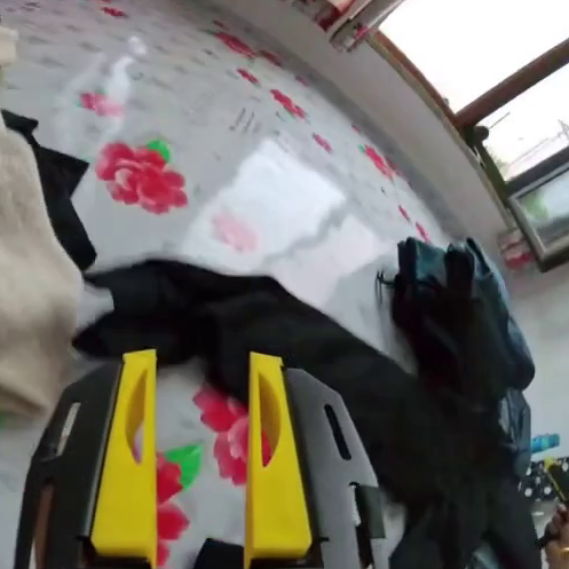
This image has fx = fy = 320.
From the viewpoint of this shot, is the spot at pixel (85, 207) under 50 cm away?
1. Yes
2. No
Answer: 1
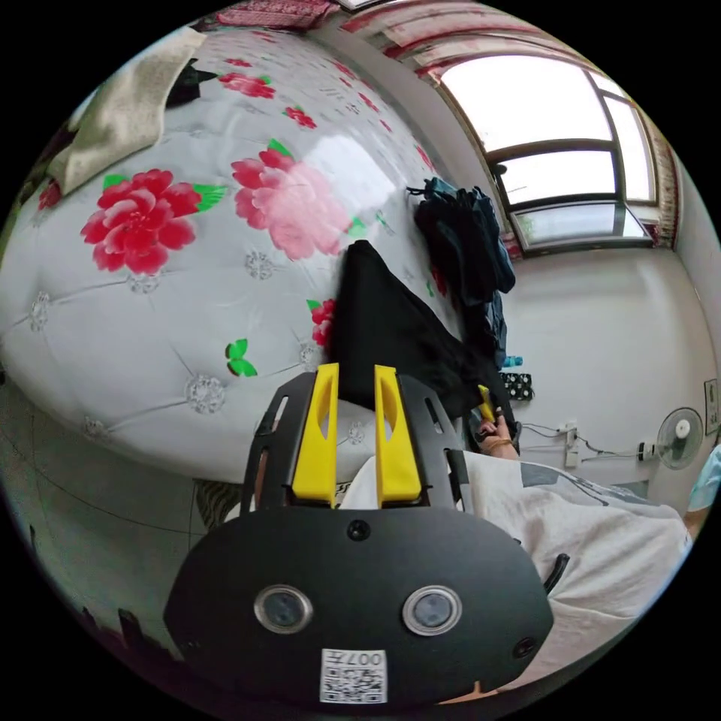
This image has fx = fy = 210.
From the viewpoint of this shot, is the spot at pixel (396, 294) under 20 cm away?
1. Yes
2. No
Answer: 2
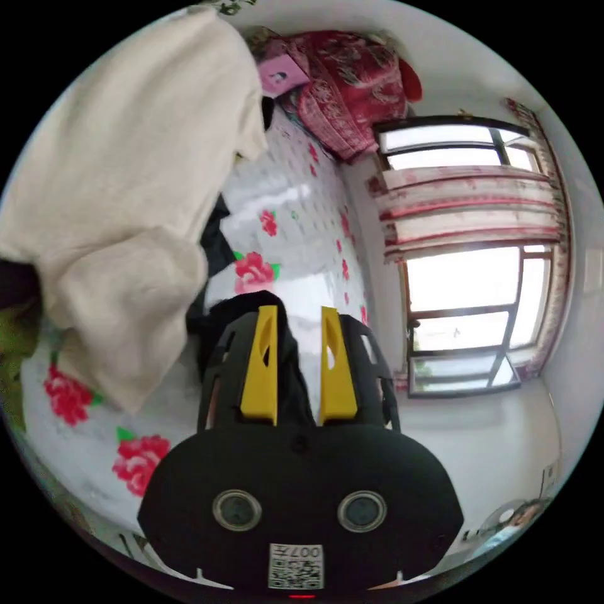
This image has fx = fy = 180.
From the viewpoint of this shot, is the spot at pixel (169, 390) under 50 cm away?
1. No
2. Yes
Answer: 2
